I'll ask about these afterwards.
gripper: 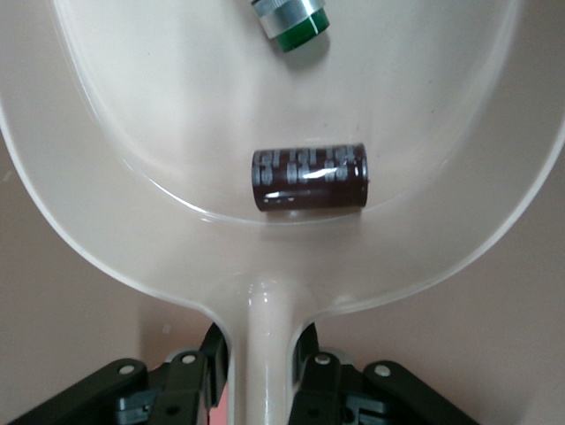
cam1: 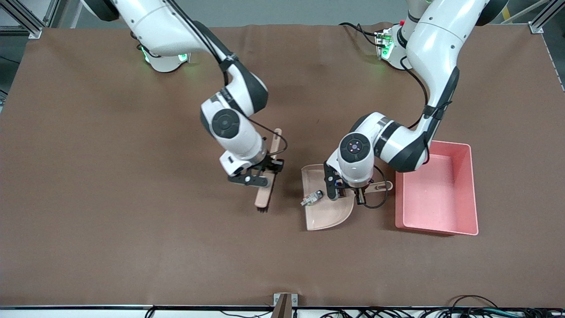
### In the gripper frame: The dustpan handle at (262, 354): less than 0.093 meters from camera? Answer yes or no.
no

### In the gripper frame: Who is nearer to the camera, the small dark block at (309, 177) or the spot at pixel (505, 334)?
small dark block at (309, 177)

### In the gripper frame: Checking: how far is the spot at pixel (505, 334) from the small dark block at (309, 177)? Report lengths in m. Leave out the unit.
0.205

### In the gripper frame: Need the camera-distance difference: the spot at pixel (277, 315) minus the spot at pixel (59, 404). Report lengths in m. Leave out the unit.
0.057

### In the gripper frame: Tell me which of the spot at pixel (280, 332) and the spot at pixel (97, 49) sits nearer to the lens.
spot at pixel (280, 332)

